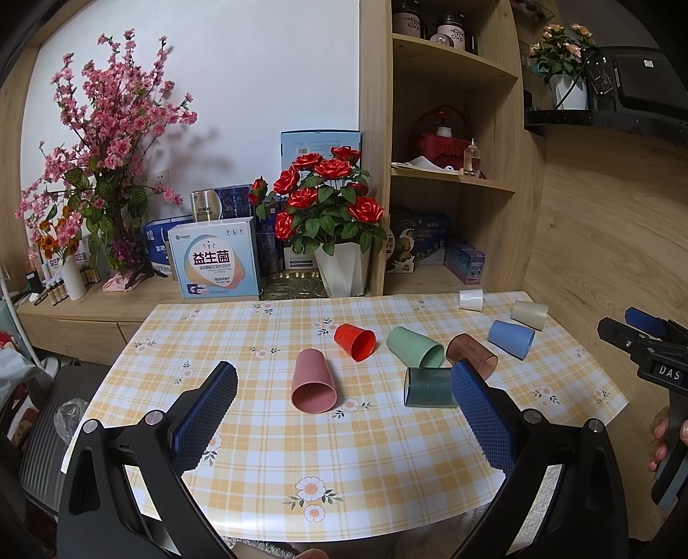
| the spot at pixel column 422, row 402 z distance from camera (m) | 0.391 |
| the spot at pixel column 452, row 407 z distance from camera (m) | 0.401 |
| the spot at pixel column 345, row 64 z distance from camera (m) | 0.743 |
| the spot at pixel column 214, row 397 z distance from camera (m) | 0.087 |
| the spot at pixel column 491, row 236 z distance from camera (m) | 0.806 |
| the spot at pixel column 524, row 303 z distance from camera (m) | 0.616 |
| depth of the spot at pixel column 408, row 385 (m) | 0.390 |
| estimated 3D distance, the spot at pixel column 491, row 236 to the spot at pixel column 408, row 385 (m) | 0.671 |
